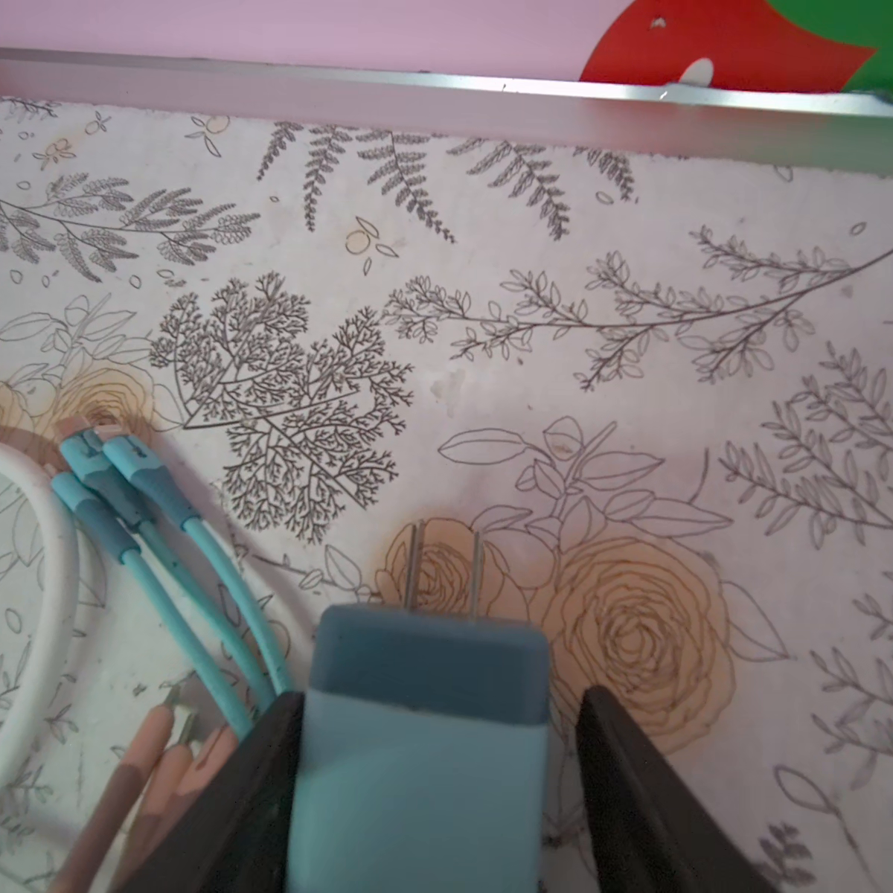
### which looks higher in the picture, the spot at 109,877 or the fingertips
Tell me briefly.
In the picture, the fingertips appear higher than the spot at 109,877.

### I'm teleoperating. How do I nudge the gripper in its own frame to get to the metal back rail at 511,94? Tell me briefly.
Estimate: 24 mm right, 107 mm up and 126 mm forward.

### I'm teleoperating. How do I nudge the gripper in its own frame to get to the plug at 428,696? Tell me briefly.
Estimate: 2 mm left, 16 mm up and 7 mm back.

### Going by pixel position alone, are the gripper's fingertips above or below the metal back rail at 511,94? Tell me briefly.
The gripper's fingertips appear below the metal back rail at 511,94 in the photo.

